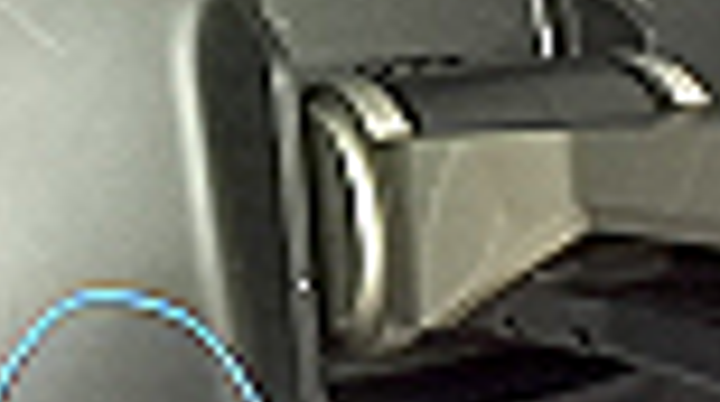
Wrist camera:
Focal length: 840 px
Q1. Depth reading at the spot at (14, 210) (m)? Tell me briefly.
A1. 0.355 m.

Q2. Depth ordering question: the spot at (547, 303) in front of the spot at (88, 60) relative to the camera? Write 1 for yes and 0 for no.
A2. 1

Q3. I'm trying to tell which is farther from the camera, the spot at (388, 191) or the spot at (649, 331). Tell me briefly.
A3. The spot at (388, 191), I'd say.

Q4. Which would the camera see as farther away: the spot at (257, 247) or the spot at (528, 313)? Tell me briefly.
A4. The spot at (257, 247), by depth.

